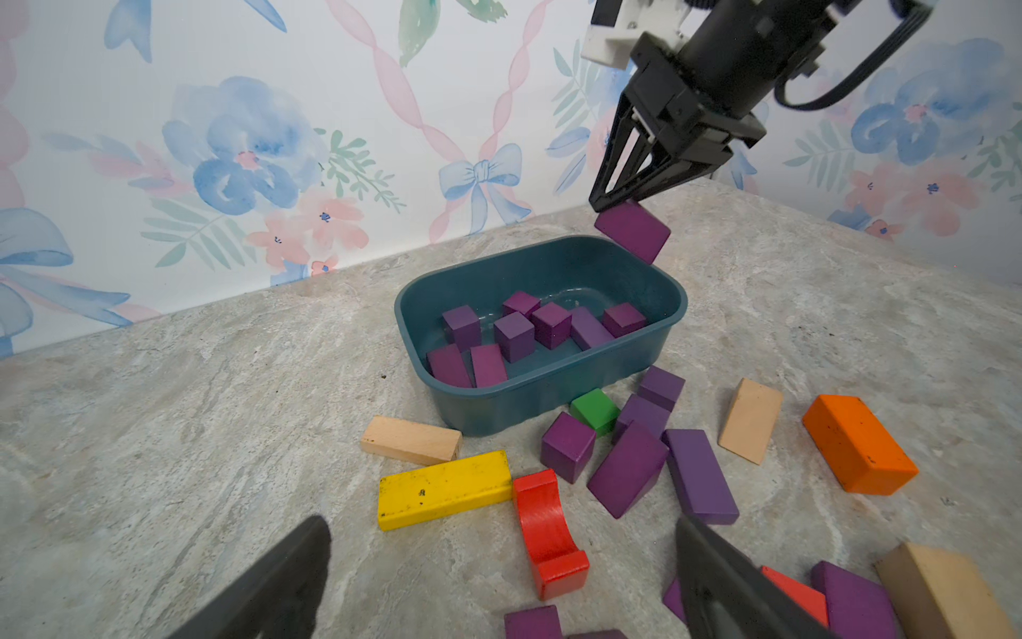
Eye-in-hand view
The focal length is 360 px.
> What is the depth value of the tilted purple brick? A rough figure will do.
Around 0.29 metres.
> Next: overall length of the tilted purple brick. A rough figure will do.
It measures roughly 0.05 metres.
